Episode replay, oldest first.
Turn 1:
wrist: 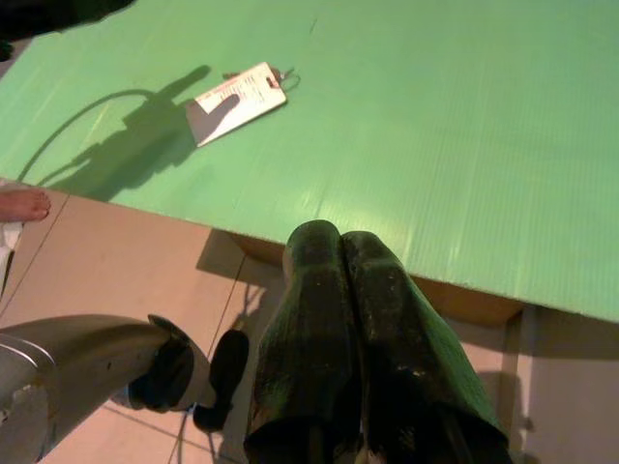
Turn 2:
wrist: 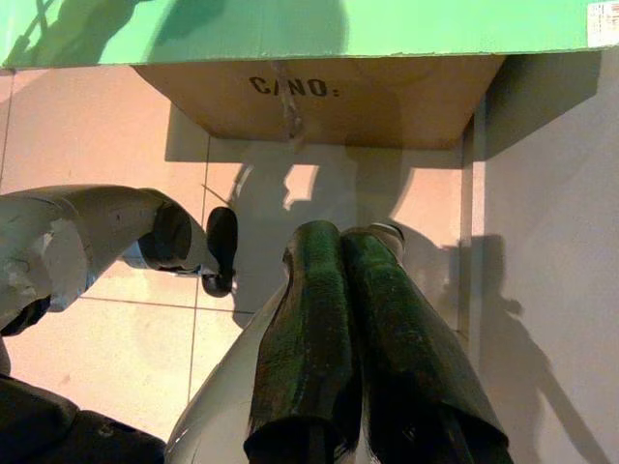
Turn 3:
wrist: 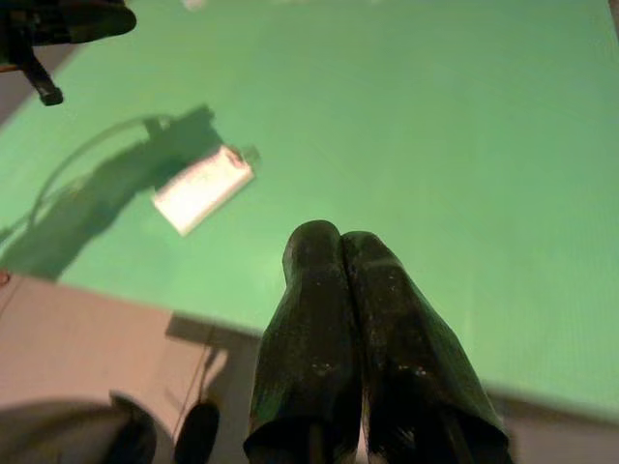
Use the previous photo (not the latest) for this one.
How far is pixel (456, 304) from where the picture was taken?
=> 63.2 cm.
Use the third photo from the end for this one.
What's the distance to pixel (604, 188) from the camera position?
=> 21.9 cm.
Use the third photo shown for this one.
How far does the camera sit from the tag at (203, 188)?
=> 32.9 cm.
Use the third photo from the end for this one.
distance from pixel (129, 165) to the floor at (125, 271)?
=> 54.6 cm.
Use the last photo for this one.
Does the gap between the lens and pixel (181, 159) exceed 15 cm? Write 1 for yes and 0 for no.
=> 1
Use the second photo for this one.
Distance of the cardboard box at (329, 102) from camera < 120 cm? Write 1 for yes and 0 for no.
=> 1
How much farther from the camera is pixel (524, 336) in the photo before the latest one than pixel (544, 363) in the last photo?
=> 22.0 cm.
